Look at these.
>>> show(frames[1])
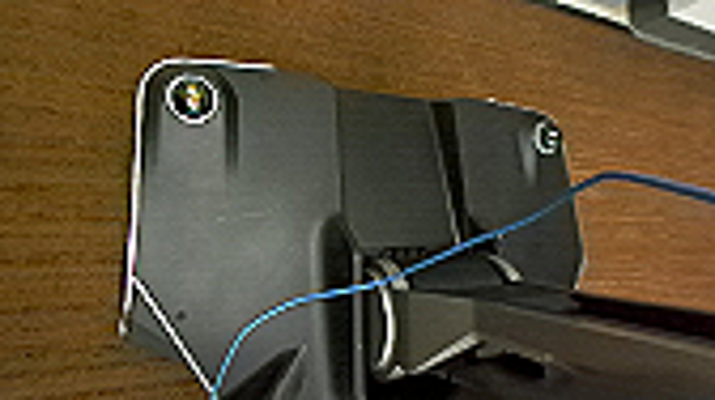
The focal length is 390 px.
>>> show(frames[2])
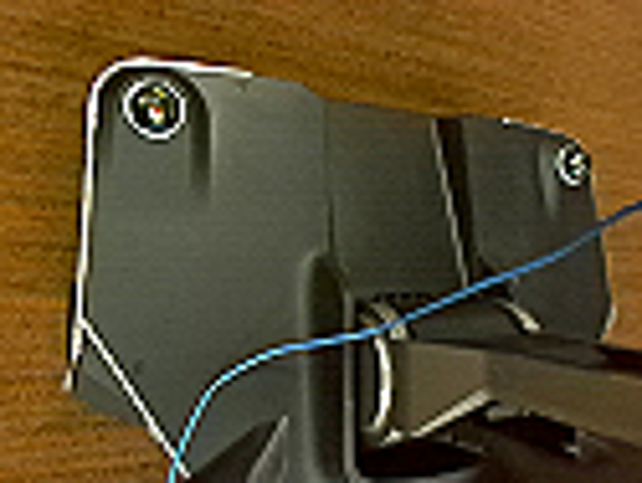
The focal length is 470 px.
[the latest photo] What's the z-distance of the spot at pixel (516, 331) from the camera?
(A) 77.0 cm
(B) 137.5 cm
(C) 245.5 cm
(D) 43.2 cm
D
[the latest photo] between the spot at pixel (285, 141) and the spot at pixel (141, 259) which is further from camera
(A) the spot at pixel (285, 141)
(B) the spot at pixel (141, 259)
A
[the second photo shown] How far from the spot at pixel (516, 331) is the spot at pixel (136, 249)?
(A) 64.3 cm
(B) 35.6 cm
B
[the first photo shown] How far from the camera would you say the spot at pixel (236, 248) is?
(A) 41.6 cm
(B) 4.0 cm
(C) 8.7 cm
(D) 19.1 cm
A
